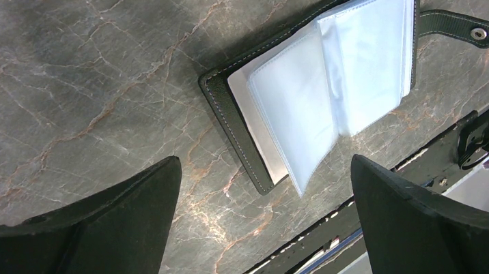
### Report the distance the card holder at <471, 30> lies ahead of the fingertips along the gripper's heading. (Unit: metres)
0.099 m

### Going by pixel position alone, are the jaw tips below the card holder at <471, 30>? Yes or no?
yes

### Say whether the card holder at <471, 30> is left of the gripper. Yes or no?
no

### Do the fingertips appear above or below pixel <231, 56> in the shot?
below

